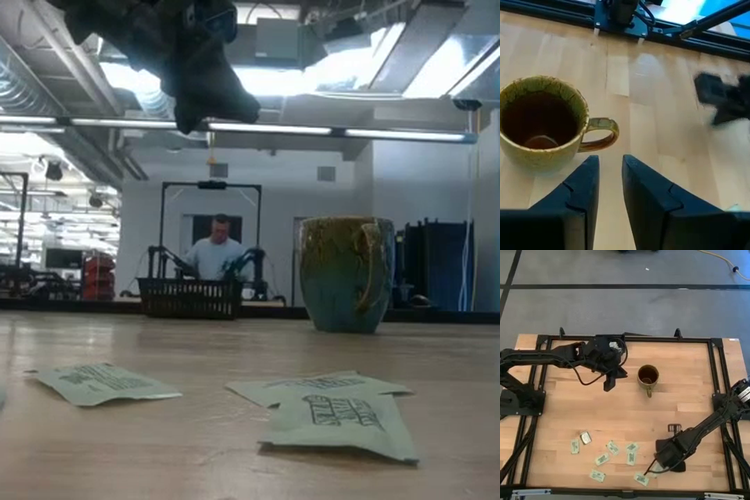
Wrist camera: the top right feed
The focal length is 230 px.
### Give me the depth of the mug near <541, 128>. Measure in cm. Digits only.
31.0

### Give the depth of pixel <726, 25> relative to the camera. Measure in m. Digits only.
0.675

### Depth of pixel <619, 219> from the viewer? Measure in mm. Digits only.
303

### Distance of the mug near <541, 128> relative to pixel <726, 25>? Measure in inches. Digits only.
24.0

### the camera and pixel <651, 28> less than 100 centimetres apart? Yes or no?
Yes.

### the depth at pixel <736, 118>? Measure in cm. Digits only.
38.9

